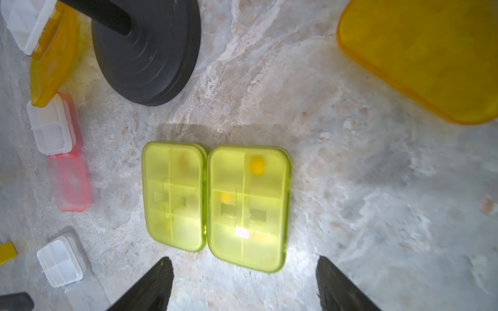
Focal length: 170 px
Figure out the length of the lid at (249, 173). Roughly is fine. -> ~10 centimetres.
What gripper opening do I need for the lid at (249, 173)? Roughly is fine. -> ~7 centimetres.
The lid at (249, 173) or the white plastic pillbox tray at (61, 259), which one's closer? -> The lid.
